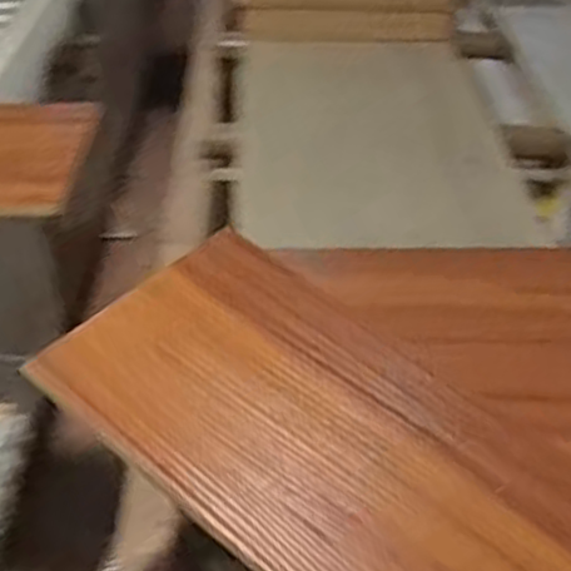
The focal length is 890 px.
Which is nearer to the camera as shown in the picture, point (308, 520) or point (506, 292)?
point (308, 520)

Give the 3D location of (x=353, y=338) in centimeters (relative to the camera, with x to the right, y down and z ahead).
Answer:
(4.6, 3.6, 59.7)

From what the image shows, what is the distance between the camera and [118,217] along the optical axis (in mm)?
2437

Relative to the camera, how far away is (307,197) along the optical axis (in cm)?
130.9

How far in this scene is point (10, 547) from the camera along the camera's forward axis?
141.7 cm

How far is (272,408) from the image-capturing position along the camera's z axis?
1.799 feet

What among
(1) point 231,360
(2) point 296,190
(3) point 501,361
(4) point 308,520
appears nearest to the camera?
(4) point 308,520

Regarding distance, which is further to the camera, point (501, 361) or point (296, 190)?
point (296, 190)

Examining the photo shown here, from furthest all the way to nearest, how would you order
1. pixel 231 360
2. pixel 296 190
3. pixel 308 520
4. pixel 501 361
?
pixel 296 190 > pixel 501 361 > pixel 231 360 > pixel 308 520

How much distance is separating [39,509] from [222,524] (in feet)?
3.414

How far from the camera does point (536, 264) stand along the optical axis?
84.7 centimetres

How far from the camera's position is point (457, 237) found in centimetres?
119.1

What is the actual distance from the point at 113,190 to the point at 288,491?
6.768 feet

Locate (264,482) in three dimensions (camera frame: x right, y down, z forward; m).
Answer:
(-0.012, 0.113, 0.510)

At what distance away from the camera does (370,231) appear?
1255 millimetres

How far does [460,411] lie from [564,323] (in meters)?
0.252

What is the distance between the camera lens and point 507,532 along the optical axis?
1.684 feet

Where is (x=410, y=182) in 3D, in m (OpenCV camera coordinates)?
(0.169, -0.141, 1.207)

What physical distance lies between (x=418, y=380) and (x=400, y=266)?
25.2 cm

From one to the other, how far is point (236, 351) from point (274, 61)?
0.925 metres

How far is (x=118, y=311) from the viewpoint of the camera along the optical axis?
22.73 inches

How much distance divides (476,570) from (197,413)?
18.3 cm

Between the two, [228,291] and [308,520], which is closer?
[308,520]
